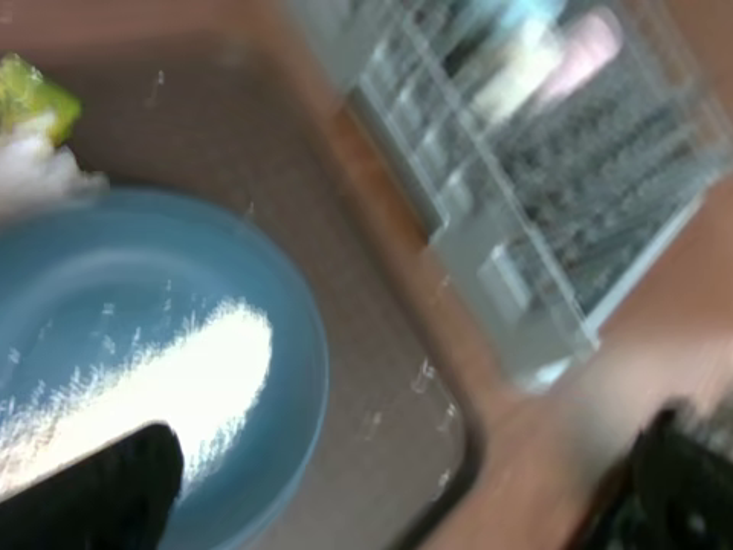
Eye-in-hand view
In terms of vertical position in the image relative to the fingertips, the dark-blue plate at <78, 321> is further up.
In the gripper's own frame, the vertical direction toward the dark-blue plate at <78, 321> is down.
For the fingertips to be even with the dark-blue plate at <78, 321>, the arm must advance 176 mm.
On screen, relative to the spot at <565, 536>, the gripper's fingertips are higher.
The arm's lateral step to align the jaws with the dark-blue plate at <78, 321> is 192 mm to the left.
